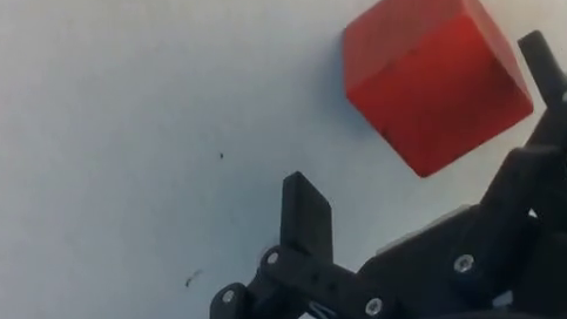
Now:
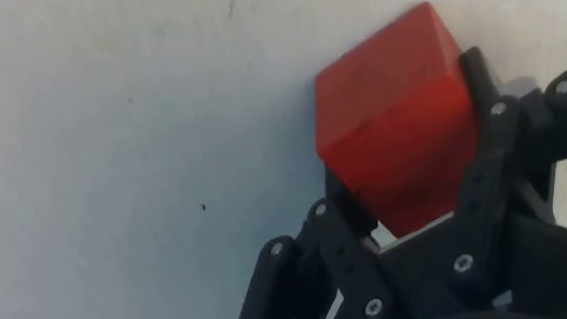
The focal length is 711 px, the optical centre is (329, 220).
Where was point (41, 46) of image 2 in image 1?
[75, 0]
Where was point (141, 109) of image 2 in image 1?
[168, 63]
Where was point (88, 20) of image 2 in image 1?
out of view
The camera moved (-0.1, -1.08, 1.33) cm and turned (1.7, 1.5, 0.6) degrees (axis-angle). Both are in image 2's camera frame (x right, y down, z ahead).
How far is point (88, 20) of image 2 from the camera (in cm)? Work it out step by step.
Match in image 1: out of view, so can't triangulate
Depth ≈ 24.6 cm
